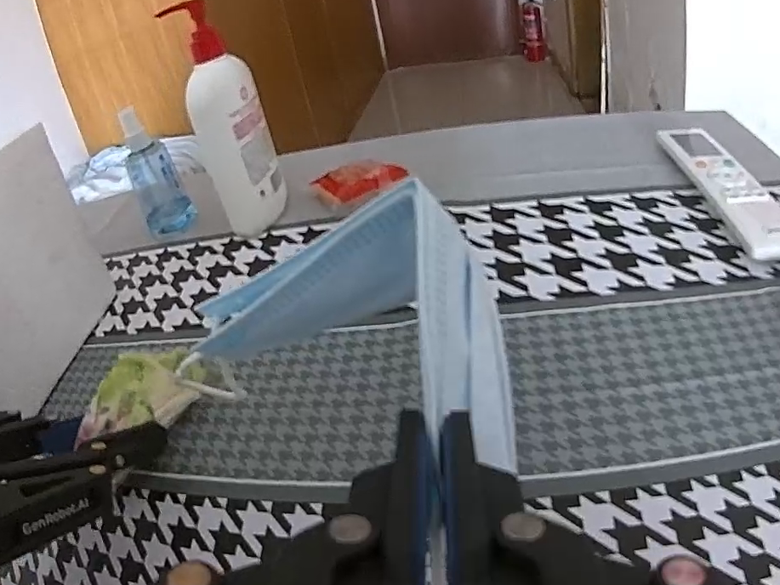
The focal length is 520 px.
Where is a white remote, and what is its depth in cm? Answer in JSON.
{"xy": [730, 190], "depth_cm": 32.0}
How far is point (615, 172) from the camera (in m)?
0.40
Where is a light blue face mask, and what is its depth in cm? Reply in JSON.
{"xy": [432, 301], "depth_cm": 13.0}
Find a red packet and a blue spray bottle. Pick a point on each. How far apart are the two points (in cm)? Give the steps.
Red packet: at (360, 182), depth ≈ 39.7 cm
Blue spray bottle: at (160, 190), depth ≈ 42.1 cm
Offset in the image plane ≈ 19.1 cm
Depth offset = 42.1 - 39.7 = 2.4 cm
Distance = √(offset in the image plane² + depth offset²) = √(19.1² + 2.4²) = 19.3 cm
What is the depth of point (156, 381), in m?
0.24
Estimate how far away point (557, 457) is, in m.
0.21
